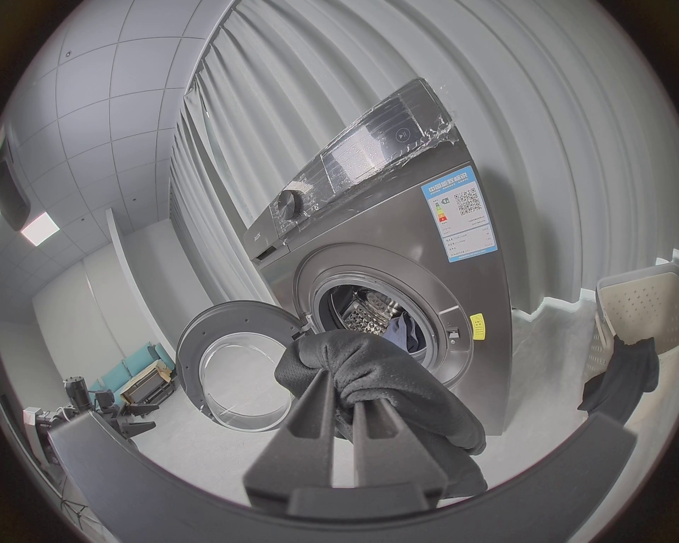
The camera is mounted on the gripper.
Is the point at (x=339, y=227) more distant from the camera than 200 millimeters? Reply YES or NO. -> YES
How far away from the viewer does the point at (x=466, y=263) sit, in mm? Leave out the unit. -> 222
Tell which is farther away: the point at (x=451, y=153) or the point at (x=299, y=190). -> point at (x=299, y=190)
Give me the range from the camera to the point at (x=350, y=191). (Unit: mm) Leave out the unit. -> 263
Calculate the distance from the point at (x=339, y=227) to the point at (x=451, y=153). (Unit: mm) Leave out the unit. -> 203
